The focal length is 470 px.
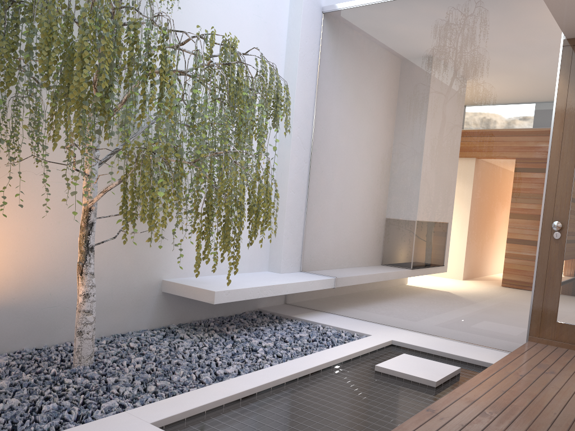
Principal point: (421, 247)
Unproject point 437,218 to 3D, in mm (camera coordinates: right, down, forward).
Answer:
(154, -271, 4356)

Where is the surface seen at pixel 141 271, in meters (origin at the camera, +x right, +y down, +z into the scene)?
(-2.27, 0.20, 3.85)

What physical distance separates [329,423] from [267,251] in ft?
9.37

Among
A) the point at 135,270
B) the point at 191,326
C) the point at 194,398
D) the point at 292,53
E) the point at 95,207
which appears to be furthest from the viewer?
the point at 292,53

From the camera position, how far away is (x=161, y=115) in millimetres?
2255

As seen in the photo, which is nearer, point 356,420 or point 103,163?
point 356,420

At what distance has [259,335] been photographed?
13.3 ft

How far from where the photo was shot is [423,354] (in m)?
3.94

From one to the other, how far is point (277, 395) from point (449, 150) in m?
2.54

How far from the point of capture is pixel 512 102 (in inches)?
158

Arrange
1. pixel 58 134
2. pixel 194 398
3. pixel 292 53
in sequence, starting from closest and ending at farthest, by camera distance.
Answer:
pixel 58 134, pixel 194 398, pixel 292 53

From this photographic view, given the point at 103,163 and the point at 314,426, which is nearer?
the point at 314,426

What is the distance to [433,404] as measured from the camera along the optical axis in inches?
95.7

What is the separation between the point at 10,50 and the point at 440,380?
9.60 ft

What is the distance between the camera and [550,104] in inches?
151

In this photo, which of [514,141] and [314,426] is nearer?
[314,426]

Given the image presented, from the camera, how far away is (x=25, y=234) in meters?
3.14

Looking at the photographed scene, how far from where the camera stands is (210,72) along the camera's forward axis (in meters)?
2.85

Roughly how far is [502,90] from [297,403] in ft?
9.66

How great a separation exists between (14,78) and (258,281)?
2452 mm

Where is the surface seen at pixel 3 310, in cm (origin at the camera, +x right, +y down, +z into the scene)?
(-272, 41, 309)

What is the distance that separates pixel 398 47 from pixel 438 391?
10.6 feet

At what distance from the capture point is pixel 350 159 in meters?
4.85
